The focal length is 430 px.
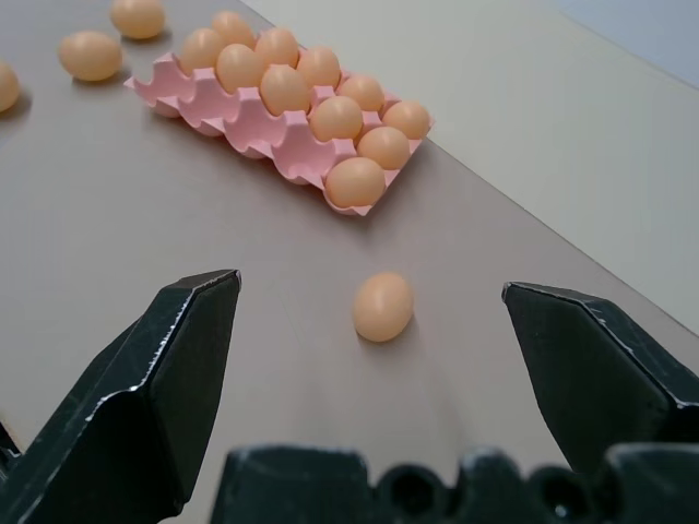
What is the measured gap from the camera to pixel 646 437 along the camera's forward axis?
0.06 m

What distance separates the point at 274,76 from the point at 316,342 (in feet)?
0.71

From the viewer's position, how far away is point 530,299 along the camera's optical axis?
0.09 metres

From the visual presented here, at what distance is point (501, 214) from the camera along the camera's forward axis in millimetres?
361

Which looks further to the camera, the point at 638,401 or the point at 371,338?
the point at 371,338

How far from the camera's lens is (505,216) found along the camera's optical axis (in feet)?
1.18

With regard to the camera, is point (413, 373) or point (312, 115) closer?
point (413, 373)

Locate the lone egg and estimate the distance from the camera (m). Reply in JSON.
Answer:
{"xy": [382, 306], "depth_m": 0.257}

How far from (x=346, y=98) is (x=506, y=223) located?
164mm

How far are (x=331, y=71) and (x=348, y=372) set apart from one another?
0.860ft

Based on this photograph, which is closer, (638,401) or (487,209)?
(638,401)

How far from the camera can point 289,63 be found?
15.30 inches

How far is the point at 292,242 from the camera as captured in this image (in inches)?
12.24

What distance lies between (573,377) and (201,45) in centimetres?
38.6

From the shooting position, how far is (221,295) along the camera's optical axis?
0.09 m

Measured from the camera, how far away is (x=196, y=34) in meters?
0.37

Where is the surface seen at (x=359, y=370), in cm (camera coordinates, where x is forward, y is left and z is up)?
(25.8, -1.0, -6.6)

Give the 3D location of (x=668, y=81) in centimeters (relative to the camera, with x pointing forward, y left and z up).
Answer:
(54.7, -41.6, 22.8)
